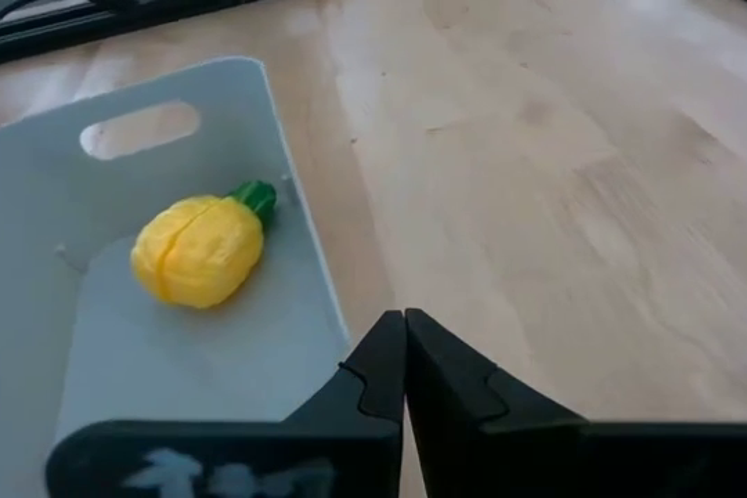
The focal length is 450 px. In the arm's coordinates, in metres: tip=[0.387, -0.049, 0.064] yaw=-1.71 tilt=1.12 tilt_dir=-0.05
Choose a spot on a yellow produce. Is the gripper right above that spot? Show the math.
Yellow produce: at (197, 249)
Going straight down, the gripper lands at: (422, 438)
Error right in the image ~ -0.089 m
Error up in the image ~ 0.075 m
Image right, in the arm's axes = (cos(yaw), sin(yaw)) = (cos(-1.71), sin(-1.71)) = (-0.139, -0.990)
Image up, in the arm's axes = (-sin(yaw), cos(yaw)) = (0.990, -0.139)
Move = error right * image right + error up * image up = -0.089 * (-0.139, -0.990) + 0.075 * (0.990, -0.139) = (0.087, 0.078) m
New position = tip + move = (0.387, -0.049) + (0.087, 0.078) = (0.474, 0.029) m
Length of the move = sqrt(0.087**2 + 0.078**2) = 0.117 m
Lined up (within 0.02 m)? 0.117 >= 0.02, so no
